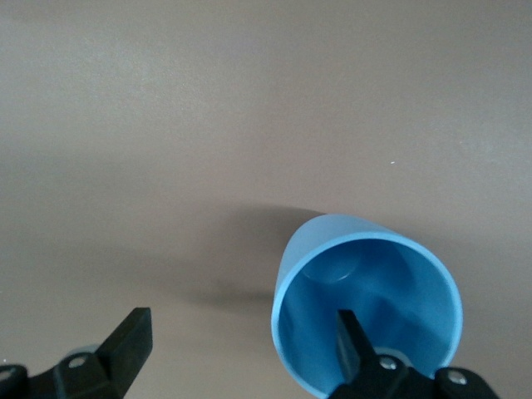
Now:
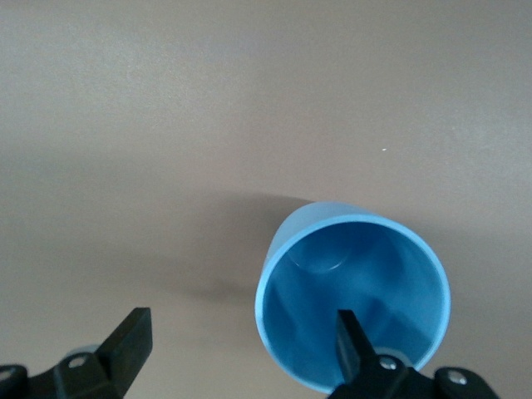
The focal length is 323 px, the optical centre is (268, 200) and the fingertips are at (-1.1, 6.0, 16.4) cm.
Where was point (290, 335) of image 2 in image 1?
[300, 343]
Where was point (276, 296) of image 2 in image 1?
[288, 305]
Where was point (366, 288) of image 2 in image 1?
[377, 297]
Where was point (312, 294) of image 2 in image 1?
[323, 304]
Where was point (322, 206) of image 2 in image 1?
[333, 221]
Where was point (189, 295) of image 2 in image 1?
[195, 298]
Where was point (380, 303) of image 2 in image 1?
[392, 311]
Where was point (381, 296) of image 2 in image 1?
[392, 304]
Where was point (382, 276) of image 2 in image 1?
[393, 286]
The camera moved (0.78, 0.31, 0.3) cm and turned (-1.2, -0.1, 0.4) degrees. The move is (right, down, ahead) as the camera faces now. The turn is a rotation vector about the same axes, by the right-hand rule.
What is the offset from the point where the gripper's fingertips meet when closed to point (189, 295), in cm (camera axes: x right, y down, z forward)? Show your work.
Same point in image 1: (195, 298)
Lens distortion: small
Without the rotation = (195, 298) rotated by (1.2, 0.1, -0.4) degrees = (197, 291)
Disparity in x = 197 - 189 = 8 px, too small to triangulate
Estimated depth ≈ 24.2 cm
Right of the camera = (x - centre x) · depth / focal length = (189 - 268) · 24.2 / 323 = -5.9 cm
Down from the camera = (y - centre y) · depth / focal length = (295 - 200) · 24.2 / 323 = 7.1 cm
Offset = (right, down, depth) - fingertips = (-5.9, 7.1, 24.2) - (-1.1, 6.0, 16.4) = (-4.8, 1.1, 7.8) cm
Is that point where the fingertips would close? no
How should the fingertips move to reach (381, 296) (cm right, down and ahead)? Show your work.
Same point in image 1: (392, 304)
Lens distortion: small
Without the rotation = (392, 304) rotated by (1.2, 0.1, -0.4) degrees = (393, 296)
Disparity in x = 393 - 381 = 12 px
Pixels from centre = 393 - 268 = 125 px
Depth = (focal length · move right - pixels from centre · move ahead) / disparity = (323 · 0.78 - 125 · 0.3) / 12 = (251.94 - 37.5) / 12 = 214.44 / 12 = 17.9 cm
Right of the camera = (x - centre x) · depth / focal length = (381 - 268) · 17.9 / 323 = 6.3 cm
Down from the camera = (y - centre y) · depth / focal length = (296 - 200) · 17.9 / 323 = 5.3 cm
Offset = (right, down, depth) - fingertips = (6.3, 5.3, 17.9) - (-1.1, 6.0, 16.4) = (7.4, -0.7, 1.5) cm
Is that point where the fingertips would close? no
